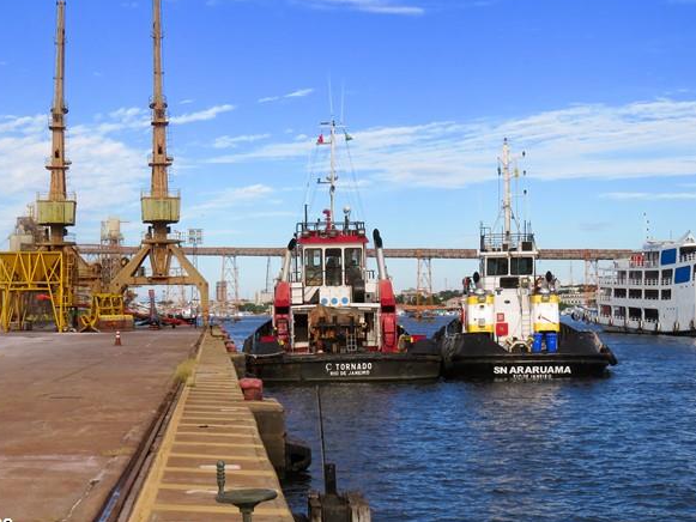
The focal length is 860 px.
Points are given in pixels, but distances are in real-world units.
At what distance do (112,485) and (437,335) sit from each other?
42.5m

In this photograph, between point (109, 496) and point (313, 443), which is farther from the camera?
point (313, 443)

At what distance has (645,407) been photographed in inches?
1298

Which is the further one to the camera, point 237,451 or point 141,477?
point 237,451

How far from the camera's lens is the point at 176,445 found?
44.9ft

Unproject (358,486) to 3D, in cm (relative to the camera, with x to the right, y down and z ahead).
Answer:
(24, 509, 1960)

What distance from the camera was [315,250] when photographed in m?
41.9

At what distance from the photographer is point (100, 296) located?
68429mm

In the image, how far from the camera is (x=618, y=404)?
3367 centimetres

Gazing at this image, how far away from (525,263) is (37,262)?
36957 millimetres

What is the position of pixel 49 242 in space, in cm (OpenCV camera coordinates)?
(-2410, -150, 6978)

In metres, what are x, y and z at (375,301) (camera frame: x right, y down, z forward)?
(1.31, 1.90, 41.02)

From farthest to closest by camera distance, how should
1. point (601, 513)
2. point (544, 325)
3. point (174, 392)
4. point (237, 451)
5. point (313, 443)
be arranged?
point (544, 325) → point (313, 443) → point (174, 392) → point (601, 513) → point (237, 451)

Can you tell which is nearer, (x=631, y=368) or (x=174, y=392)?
(x=174, y=392)

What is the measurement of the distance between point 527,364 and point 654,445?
14935 mm

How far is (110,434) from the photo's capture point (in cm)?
1465

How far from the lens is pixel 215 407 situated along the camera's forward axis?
18546 mm

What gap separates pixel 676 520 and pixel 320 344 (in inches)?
963

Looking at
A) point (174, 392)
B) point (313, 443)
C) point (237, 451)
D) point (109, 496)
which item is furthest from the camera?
point (313, 443)

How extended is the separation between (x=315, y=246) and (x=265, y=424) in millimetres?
23368

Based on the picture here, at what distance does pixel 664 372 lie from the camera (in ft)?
156

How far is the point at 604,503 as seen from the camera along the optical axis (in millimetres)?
18291

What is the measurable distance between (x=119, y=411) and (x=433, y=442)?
1094 cm
